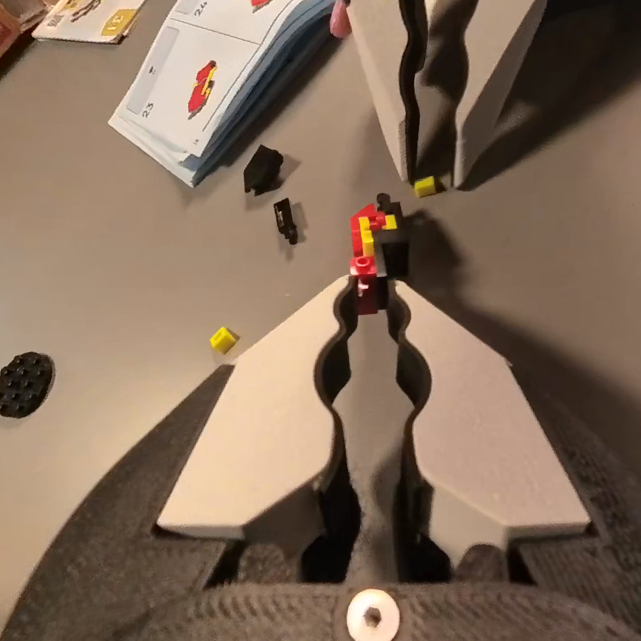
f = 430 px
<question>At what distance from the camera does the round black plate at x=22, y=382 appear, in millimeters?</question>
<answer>226 millimeters</answer>
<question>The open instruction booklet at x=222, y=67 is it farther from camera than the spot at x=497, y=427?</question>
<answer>yes</answer>
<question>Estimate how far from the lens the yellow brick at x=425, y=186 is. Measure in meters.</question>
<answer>0.17 meters</answer>
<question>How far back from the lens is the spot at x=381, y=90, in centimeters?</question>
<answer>16 centimeters</answer>
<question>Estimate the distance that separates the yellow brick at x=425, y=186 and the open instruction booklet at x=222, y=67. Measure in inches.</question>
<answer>5 inches</answer>
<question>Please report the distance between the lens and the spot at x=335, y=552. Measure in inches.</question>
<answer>5 inches</answer>
